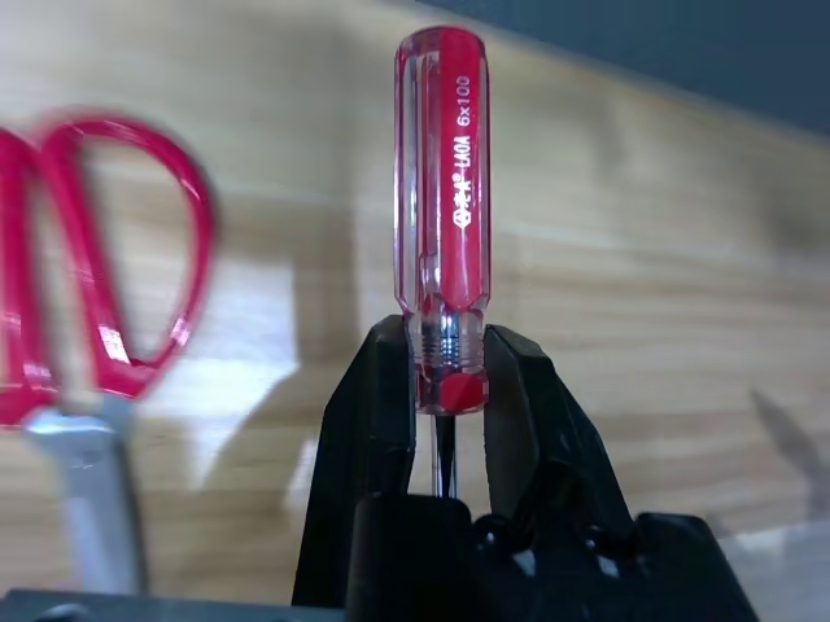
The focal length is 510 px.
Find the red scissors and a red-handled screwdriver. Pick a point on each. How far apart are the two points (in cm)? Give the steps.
Red scissors: pixel (87, 446), depth ≈ 14.6 cm
Red-handled screwdriver: pixel (442, 91), depth ≈ 10.8 cm
Gap across the image ≈ 13.2 cm
Depth gap = 14.6 - 10.8 = 3.8 cm
Straight-line distance = sqrt(gap across the image^2 + depth gap^2) = sqrt(13.2^2 + 3.8^2) = 13.7 cm
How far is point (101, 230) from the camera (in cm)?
16.3
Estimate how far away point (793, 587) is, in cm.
23.4
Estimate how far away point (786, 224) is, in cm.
30.0
